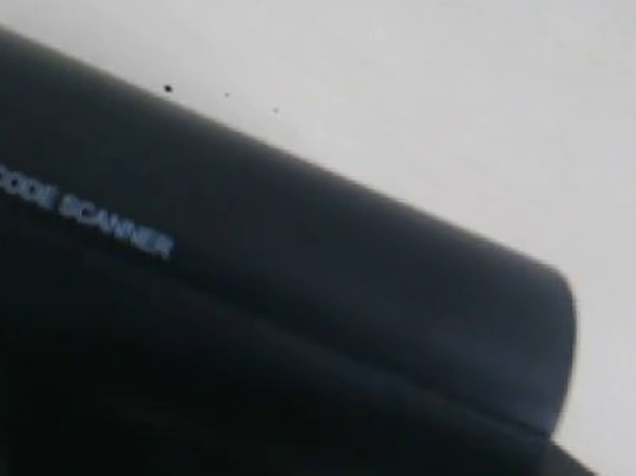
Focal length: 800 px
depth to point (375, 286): 0.082 m.
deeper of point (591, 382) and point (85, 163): Point (591, 382).
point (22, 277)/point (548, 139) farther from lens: Point (548, 139).
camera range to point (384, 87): 0.154 m.
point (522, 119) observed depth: 0.159 m.
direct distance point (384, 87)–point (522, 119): 0.028 m.
